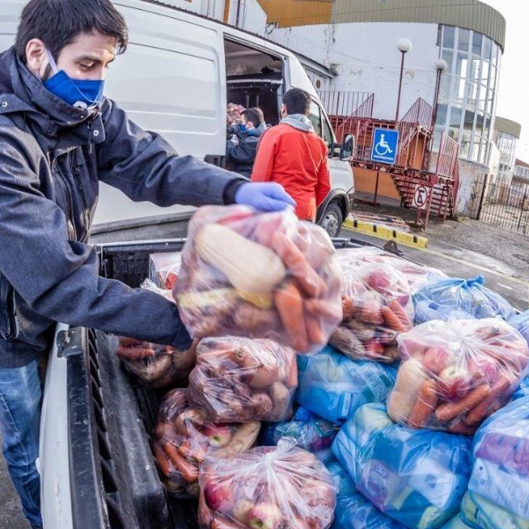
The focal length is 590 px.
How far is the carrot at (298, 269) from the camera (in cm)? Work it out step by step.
Edge pixels: (275, 234), (320, 295)
Actual span: about 16.6 cm
Span in pixels = sqrt((320 - 275)^2 + (295 - 234)^2) = 76 px
Depth = focal length * actual span / span in pixels = 590 * 16.6 / 76 = 128.9 cm
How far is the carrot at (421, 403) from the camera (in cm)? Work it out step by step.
Edge pixels: (434, 380), (416, 428)
Actual span: about 15.4 cm
Span in pixels = sqrt((434 - 416)^2 + (428 - 380)^2) = 51 px
Depth = focal length * actual span / span in pixels = 590 * 15.4 / 51 = 178.2 cm
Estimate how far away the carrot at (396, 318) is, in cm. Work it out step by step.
Edge pixels: (387, 302), (405, 331)
Actual span: about 12.9 cm
Span in pixels = sqrt((405 - 387)^2 + (331 - 302)^2) = 34 px
Depth = focal length * actual span / span in pixels = 590 * 12.9 / 34 = 223.9 cm
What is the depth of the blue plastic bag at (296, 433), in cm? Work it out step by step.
Edge pixels: (263, 427), (331, 445)
Actual span: about 26.3 cm
Span in pixels = sqrt((331 - 263)^2 + (445 - 427)^2) = 70 px
Depth = focal length * actual span / span in pixels = 590 * 26.3 / 70 = 221.7 cm
